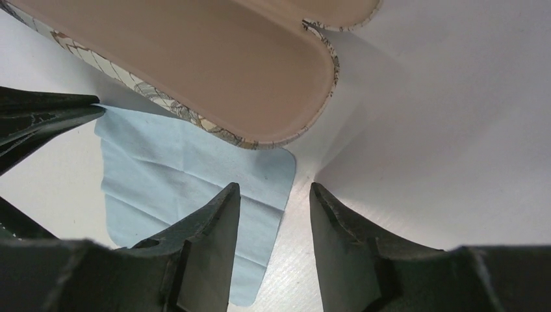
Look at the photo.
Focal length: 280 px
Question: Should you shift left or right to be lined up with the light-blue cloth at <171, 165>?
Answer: left

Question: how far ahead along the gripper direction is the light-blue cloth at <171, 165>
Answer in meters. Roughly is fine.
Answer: 0.03

